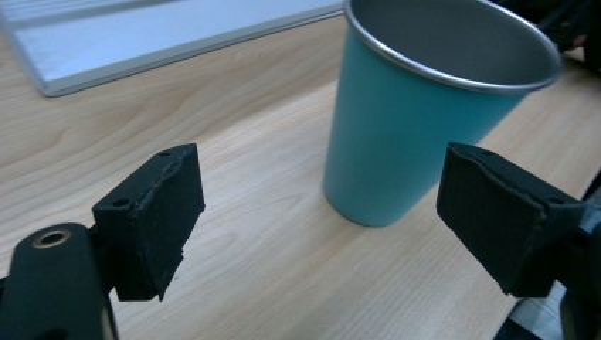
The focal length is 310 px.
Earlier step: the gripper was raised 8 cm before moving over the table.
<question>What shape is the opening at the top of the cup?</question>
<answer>Round</answer>
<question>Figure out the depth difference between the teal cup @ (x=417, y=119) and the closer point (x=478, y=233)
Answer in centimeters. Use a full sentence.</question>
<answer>The extra depth of the teal cup @ (x=417, y=119) over point (x=478, y=233) is 4 cm.</answer>
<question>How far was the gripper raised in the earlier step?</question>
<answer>The gripper was raised 8 cm.</answer>
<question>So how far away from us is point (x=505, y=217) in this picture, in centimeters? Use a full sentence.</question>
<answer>The depth at point (x=505, y=217) is 7 cm.</answer>
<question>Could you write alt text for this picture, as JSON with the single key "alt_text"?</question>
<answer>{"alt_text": "A teal cup with a silvery rim on a wooden surface, seen between two black gripper fingers, with a pale tray behind."}</answer>
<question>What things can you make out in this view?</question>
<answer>A cup, a tray, gripper fingers and a wooden surface</answer>
